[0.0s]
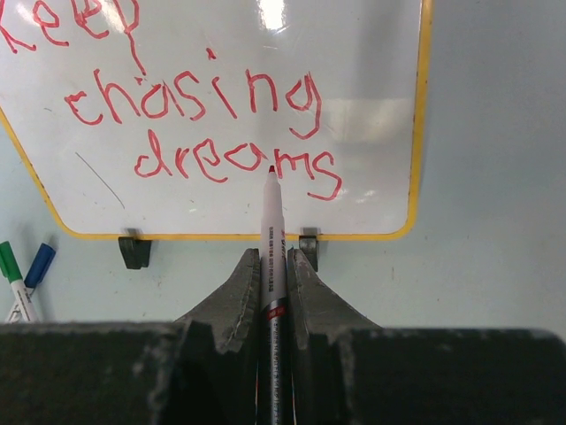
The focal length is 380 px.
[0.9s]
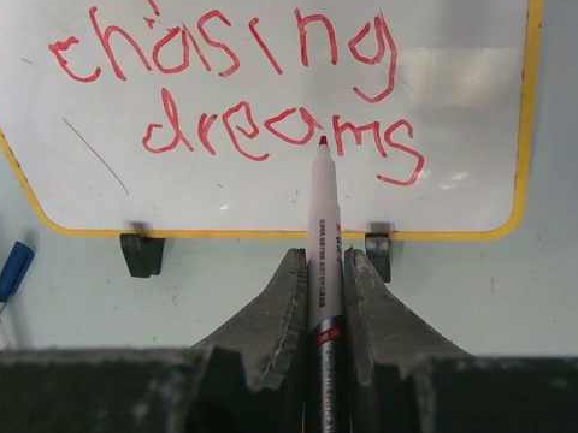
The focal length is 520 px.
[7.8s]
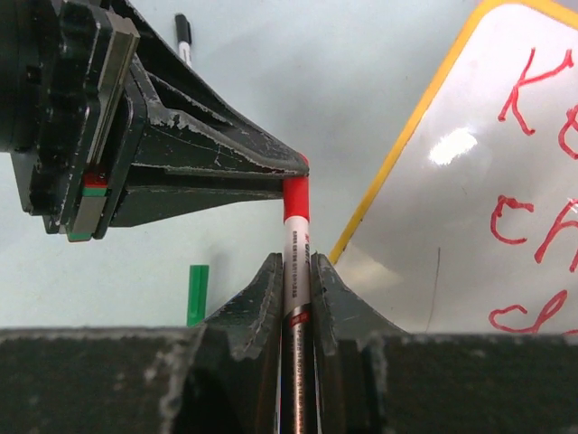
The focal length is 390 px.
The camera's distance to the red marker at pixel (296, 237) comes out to 14.4 cm.
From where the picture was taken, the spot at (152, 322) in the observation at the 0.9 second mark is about 34.3 cm away.
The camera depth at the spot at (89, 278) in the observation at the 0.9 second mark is 36.4 cm.
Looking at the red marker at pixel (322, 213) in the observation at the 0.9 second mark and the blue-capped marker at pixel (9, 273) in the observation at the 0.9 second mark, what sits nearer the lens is the red marker.
